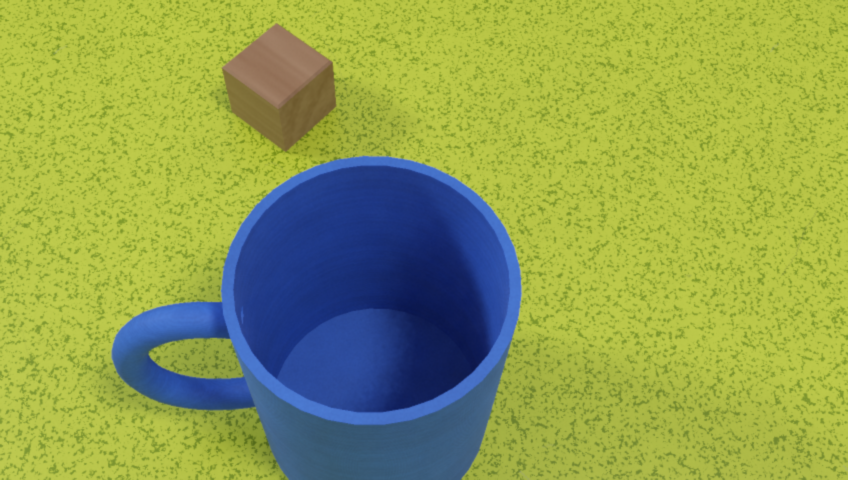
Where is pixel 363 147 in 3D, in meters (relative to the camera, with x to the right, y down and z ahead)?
(-0.024, -0.037, 0.377)

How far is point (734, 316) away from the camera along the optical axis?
0.347 metres

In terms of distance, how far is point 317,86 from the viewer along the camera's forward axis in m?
0.363

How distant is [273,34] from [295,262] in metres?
0.119

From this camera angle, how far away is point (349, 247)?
297 millimetres

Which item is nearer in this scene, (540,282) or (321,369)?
(321,369)

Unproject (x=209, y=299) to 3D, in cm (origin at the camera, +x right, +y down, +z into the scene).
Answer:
(-7.8, 2.2, 34.3)

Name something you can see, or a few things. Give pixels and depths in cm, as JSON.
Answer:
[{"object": "block", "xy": [280, 86], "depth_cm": 35.4}]

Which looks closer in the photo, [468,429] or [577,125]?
[468,429]

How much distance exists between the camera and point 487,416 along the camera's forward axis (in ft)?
0.923

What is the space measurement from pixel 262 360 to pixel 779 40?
0.878 feet

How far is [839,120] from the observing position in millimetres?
392

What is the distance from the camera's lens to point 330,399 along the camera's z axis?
322 mm

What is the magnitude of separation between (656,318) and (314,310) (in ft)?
0.408

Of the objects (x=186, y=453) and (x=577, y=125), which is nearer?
(x=186, y=453)

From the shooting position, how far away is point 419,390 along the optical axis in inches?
12.77

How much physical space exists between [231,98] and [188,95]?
2.5 cm

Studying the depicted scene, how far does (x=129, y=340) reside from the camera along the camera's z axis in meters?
0.252
